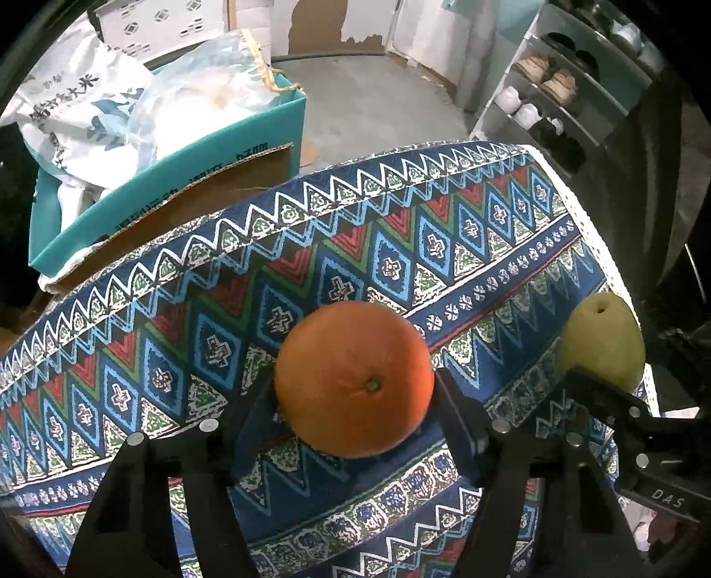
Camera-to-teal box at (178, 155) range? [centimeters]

18.2cm

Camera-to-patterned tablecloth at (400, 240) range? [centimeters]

16.2cm

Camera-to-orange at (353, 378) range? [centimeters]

8.7cm

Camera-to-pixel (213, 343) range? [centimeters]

12.3cm

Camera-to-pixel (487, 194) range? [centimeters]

18.4cm

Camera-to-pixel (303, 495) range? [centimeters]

11.4cm

